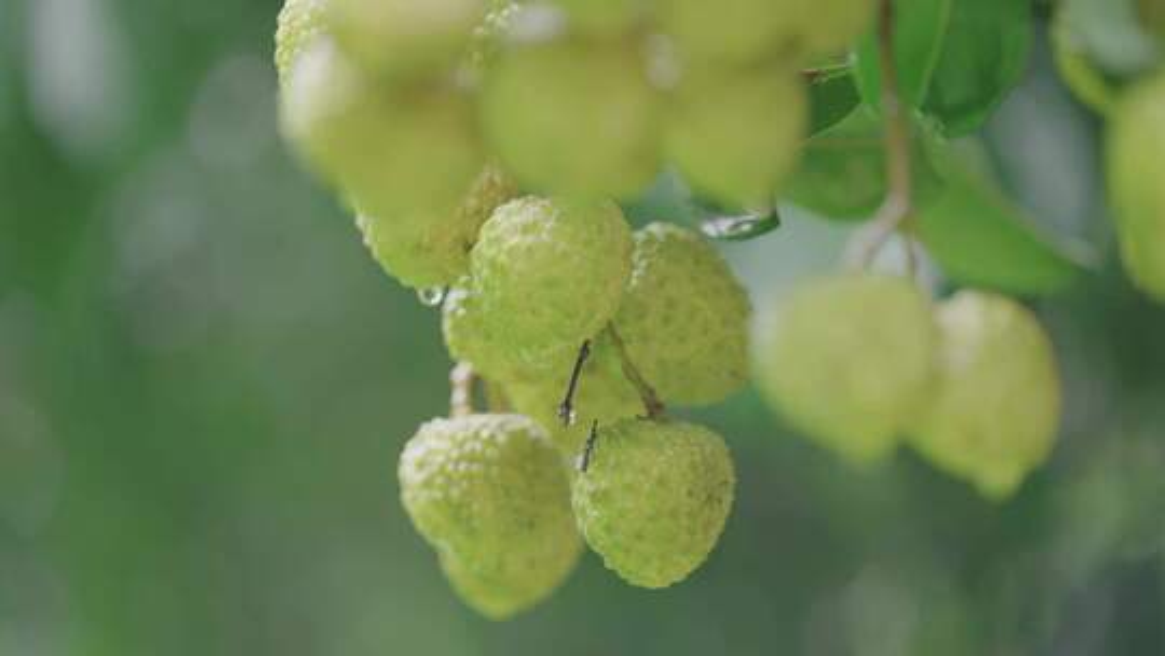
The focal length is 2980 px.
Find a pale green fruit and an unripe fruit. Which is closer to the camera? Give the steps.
Pale green fruit: pixel (991, 393), depth ≈ 40.6 cm
Unripe fruit: pixel (492, 508), depth ≈ 53.2 cm
Comparison: 40.6 < 53.2
Answer: pale green fruit
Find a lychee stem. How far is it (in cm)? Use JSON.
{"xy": [637, 378], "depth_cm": 50.5}
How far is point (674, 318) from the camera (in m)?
0.50
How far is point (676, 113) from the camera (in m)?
0.39
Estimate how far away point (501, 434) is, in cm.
53.7
